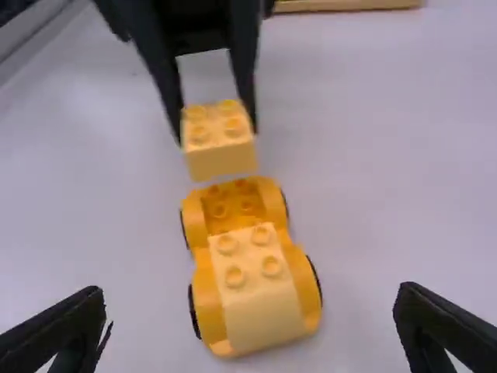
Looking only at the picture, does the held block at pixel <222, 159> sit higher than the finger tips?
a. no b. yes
b
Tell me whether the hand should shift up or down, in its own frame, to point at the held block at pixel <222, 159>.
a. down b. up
b
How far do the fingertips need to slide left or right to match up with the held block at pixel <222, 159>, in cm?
Left: 1.3 centimeters.
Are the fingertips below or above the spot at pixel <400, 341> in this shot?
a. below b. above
b
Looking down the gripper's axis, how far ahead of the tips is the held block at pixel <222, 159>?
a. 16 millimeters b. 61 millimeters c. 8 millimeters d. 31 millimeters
b
